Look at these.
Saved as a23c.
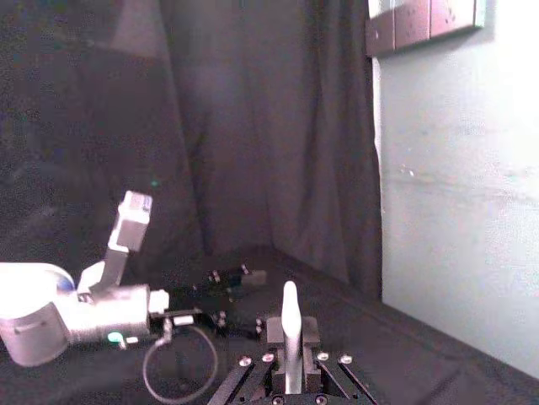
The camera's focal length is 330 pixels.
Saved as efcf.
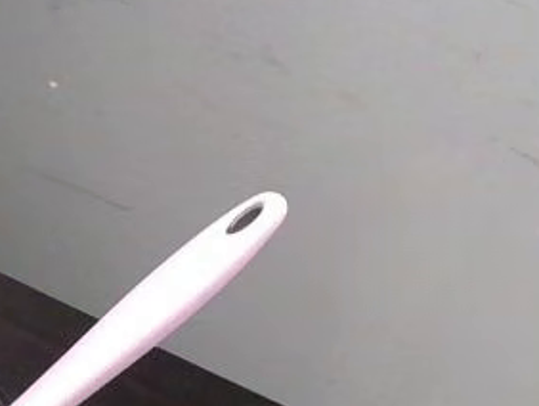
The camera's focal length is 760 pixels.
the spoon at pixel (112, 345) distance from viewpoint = 17 centimeters
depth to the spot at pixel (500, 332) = 71 centimeters
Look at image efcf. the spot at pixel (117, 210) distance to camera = 74 centimeters
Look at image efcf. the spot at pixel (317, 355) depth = 75 centimeters
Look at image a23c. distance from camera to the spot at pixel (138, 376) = 45 centimeters
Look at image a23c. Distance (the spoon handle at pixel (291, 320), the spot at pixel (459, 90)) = 73 centimeters
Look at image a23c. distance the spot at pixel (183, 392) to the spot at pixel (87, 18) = 71 centimeters
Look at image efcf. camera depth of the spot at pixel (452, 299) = 71 centimeters
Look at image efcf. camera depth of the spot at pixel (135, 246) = 75 centimeters
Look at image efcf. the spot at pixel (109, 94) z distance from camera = 72 centimeters
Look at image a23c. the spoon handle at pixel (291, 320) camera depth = 15 centimeters
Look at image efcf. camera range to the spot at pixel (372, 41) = 67 centimeters
